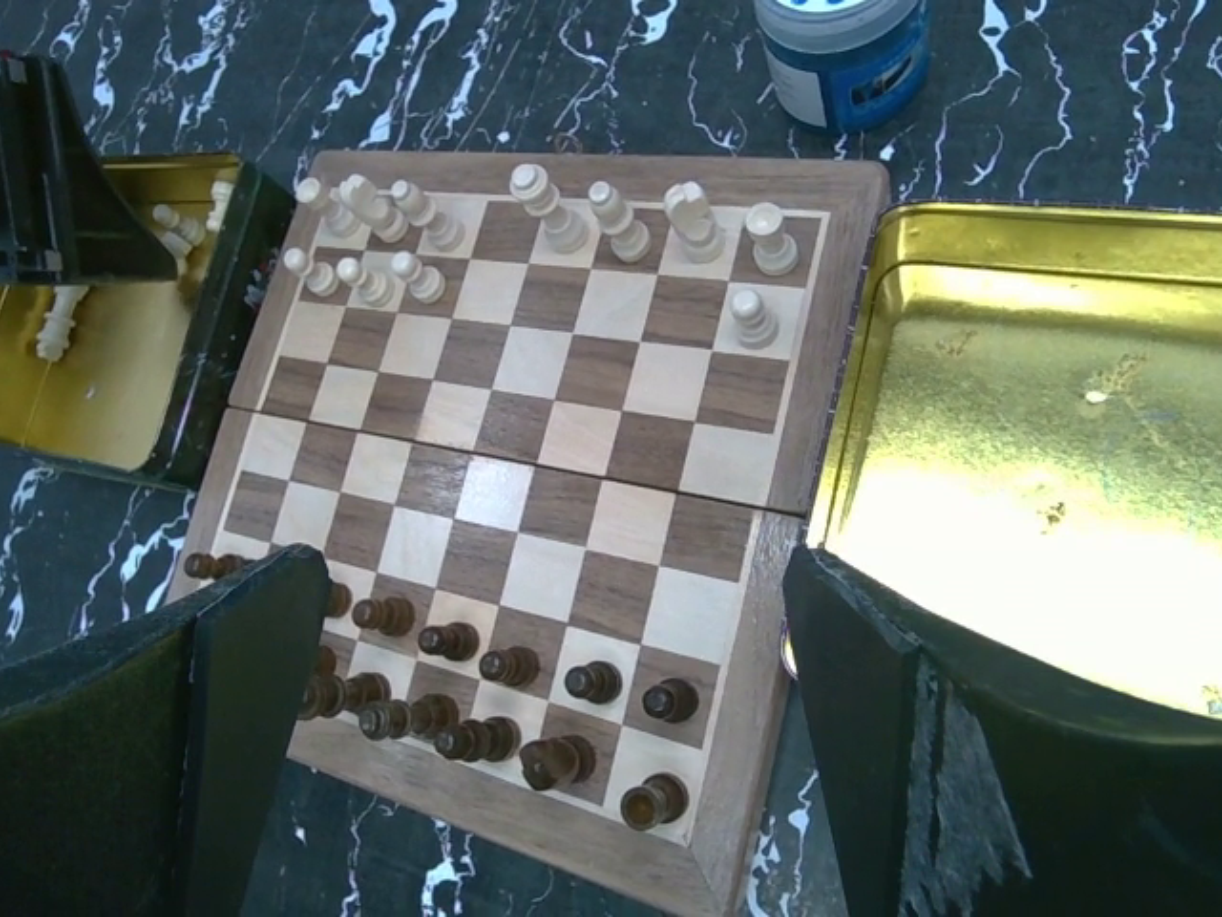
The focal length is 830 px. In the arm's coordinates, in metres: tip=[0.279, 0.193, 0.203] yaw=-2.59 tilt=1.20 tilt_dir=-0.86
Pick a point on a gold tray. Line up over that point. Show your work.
Gold tray: pixel (1112, 467)
Going straight down, the gripper lands at: (741, 641)
Error right in the image ~ 0.129 m
Error up in the image ~ 0.055 m
Image right, in the arm's axes = (cos(yaw), sin(yaw)) = (cos(-2.59), sin(-2.59)) = (-0.852, -0.524)
Image up, in the arm's axes = (-sin(yaw), cos(yaw)) = (0.524, -0.852)
Move = error right * image right + error up * image up = 0.129 * (-0.852, -0.524) + 0.055 * (0.524, -0.852) = (-0.081, -0.114) m
Target = tip + move = (0.279, 0.193) + (-0.081, -0.114) = (0.198, 0.079) m
Distance to move = sqrt((-0.081)**2 + (-0.114)**2) = 0.140 m
Already lined up (within 0.02 m)? 0.140 >= 0.02, so no
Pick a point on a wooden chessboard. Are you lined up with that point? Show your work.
Wooden chessboard: pixel (533, 449)
Going straight down, the gripper lands at: (741, 641)
Error right in the image ~ -0.080 m
Error up in the image ~ 0.080 m
Image right, in the arm's axes = (cos(yaw), sin(yaw)) = (cos(-2.59), sin(-2.59)) = (-0.852, -0.524)
Image up, in the arm's axes = (-sin(yaw), cos(yaw)) = (0.524, -0.852)
Move = error right * image right + error up * image up = -0.080 * (-0.852, -0.524) + 0.080 * (0.524, -0.852) = (0.110, -0.026) m
Target = tip + move = (0.279, 0.193) + (0.110, -0.026) = (0.389, 0.167) m
Distance to move = sqrt(0.110**2 + (-0.026)**2) = 0.113 m
Lined up (within 0.02 m)? 0.113 >= 0.02, so no
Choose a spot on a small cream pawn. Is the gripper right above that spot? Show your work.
Small cream pawn: pixel (426, 285)
Going straight down, the gripper lands at: (741, 641)
Error right in the image ~ -0.129 m
Error up in the image ~ 0.162 m
Image right, in the arm's axes = (cos(yaw), sin(yaw)) = (cos(-2.59), sin(-2.59)) = (-0.852, -0.524)
Image up, in the arm's axes = (-sin(yaw), cos(yaw)) = (0.524, -0.852)
Move = error right * image right + error up * image up = -0.129 * (-0.852, -0.524) + 0.162 * (0.524, -0.852) = (0.195, -0.070) m
Target = tip + move = (0.279, 0.193) + (0.195, -0.070) = (0.474, 0.123) m
Distance to move = sqrt(0.195**2 + (-0.070)**2) = 0.207 m
Lined up (within 0.02 m)? 0.207 >= 0.02, so no
